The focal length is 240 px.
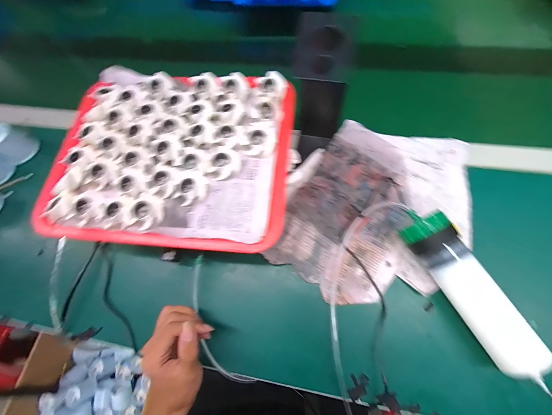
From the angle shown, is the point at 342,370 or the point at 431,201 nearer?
the point at 342,370

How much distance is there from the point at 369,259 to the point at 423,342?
0.400 ft

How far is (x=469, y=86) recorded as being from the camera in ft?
2.023

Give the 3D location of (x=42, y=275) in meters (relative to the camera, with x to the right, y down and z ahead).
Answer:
(-0.444, 0.129, 0.450)

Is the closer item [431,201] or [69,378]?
[431,201]

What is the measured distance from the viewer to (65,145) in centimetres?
34.2

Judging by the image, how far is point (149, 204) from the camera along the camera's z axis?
29.6 centimetres

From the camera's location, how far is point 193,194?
29.5 centimetres

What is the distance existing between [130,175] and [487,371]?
1.682 ft

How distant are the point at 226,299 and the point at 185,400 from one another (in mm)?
119

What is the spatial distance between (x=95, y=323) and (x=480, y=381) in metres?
0.525

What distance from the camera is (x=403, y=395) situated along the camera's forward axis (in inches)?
11.50

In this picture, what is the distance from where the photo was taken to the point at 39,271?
0.448 meters

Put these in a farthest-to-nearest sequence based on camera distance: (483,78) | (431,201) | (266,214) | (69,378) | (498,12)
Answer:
(69,378) → (483,78) → (498,12) → (431,201) → (266,214)

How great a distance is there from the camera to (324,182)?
36.9cm

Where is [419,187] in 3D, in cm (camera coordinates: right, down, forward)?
(22.4, -3.1, 36.9)

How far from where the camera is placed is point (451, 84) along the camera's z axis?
62.6cm

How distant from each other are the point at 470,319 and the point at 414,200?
16.8 cm

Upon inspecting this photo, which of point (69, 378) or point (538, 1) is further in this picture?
point (69, 378)

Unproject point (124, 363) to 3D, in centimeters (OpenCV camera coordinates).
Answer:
(-50.4, 51.8, 78.7)

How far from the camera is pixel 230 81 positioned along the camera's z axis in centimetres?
34.4

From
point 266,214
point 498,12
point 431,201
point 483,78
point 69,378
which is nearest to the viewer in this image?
point 266,214

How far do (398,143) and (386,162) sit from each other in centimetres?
4.3
